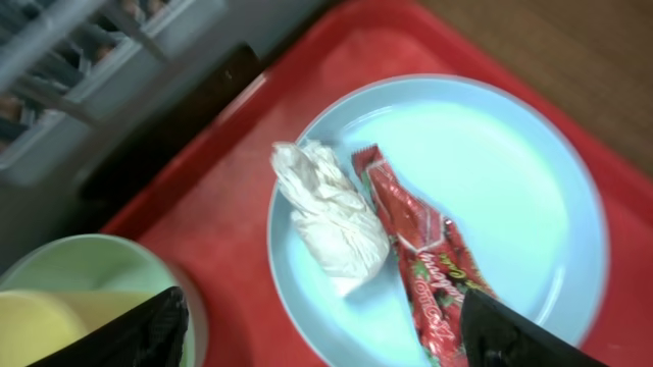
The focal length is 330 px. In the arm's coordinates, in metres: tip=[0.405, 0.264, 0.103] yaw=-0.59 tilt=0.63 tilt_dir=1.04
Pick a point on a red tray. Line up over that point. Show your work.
Red tray: at (196, 217)
Where the gripper would land: (330, 277)
Error right in the picture ≈ -0.090 m
Error up in the picture ≈ 0.035 m
Picture right, in the arm's axes = (cos(yaw), sin(yaw)) = (cos(-0.59), sin(-0.59)) = (0.831, -0.556)
Picture up, in the arm's axes = (-sin(yaw), cos(yaw)) = (0.556, 0.831)
Move = error right · picture right + error up · picture up = -0.090 · (0.831, -0.556) + 0.035 · (0.556, 0.831) = (-0.055, 0.079) m
Target = tip + move = (0.405, 0.264) + (-0.055, 0.079) = (0.350, 0.343) m
Distance to move = √((-0.055)² + 0.079²) = 0.096 m
Lined up to begin with (within 0.02 m)? 0.096 ≥ 0.02, so no
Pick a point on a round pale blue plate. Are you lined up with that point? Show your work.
Round pale blue plate: at (480, 156)
Where the gripper would land: (330, 277)
Error right in the picture ≈ 0.093 m
Error up in the picture ≈ 0.072 m
Picture right, in the arm's axes = (cos(yaw), sin(yaw)) = (cos(-0.59), sin(-0.59)) = (0.831, -0.556)
Picture up, in the arm's axes = (-sin(yaw), cos(yaw)) = (0.556, 0.831)
Move = error right · picture right + error up · picture up = 0.093 · (0.831, -0.556) + 0.072 · (0.556, 0.831) = (0.117, 0.008) m
Target = tip + move = (0.405, 0.264) + (0.117, 0.008) = (0.522, 0.272) m
Distance to move = √(0.117² + 0.008²) = 0.117 m
Lined up (within 0.02 m)? 0.117 ≥ 0.02, so no
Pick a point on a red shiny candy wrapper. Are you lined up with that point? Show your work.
Red shiny candy wrapper: at (439, 270)
Where the gripper would land: (330, 277)
Error right in the picture ≈ 0.062 m
Error up in the picture ≈ 0.003 m
Picture right, in the arm's axes = (cos(yaw), sin(yaw)) = (cos(-0.59), sin(-0.59)) = (0.831, -0.556)
Picture up, in the arm's axes = (-sin(yaw), cos(yaw)) = (0.556, 0.831)
Move = error right · picture right + error up · picture up = 0.062 · (0.831, -0.556) + 0.003 · (0.556, 0.831) = (0.053, -0.032) m
Target = tip + move = (0.405, 0.264) + (0.053, -0.032) = (0.458, 0.232) m
Distance to move = √(0.053² + (-0.032)²) = 0.062 m
Lined up (within 0.02 m)? 0.062 ≥ 0.02, so no
